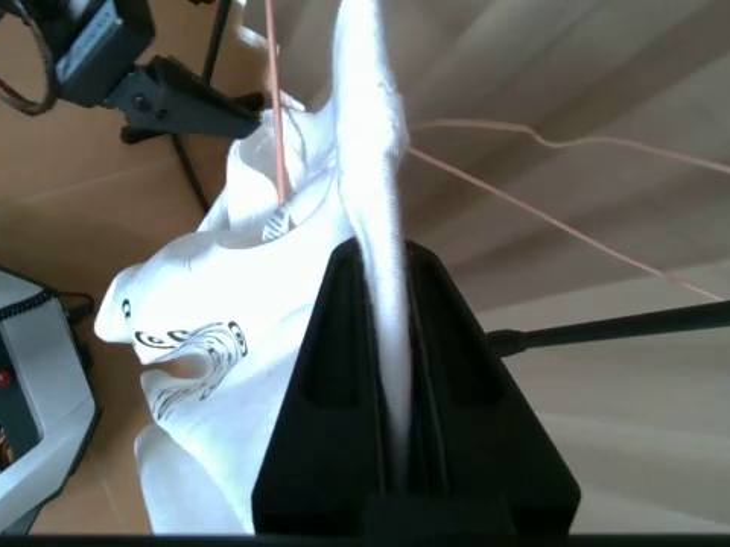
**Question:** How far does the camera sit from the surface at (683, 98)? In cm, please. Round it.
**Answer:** 54 cm

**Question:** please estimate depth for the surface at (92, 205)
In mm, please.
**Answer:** 1147 mm

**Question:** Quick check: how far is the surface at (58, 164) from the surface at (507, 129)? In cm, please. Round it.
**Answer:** 102 cm

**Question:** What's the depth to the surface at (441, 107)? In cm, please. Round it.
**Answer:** 87 cm

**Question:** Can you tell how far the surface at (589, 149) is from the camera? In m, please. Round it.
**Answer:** 0.66 m

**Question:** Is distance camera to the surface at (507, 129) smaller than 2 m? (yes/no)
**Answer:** yes

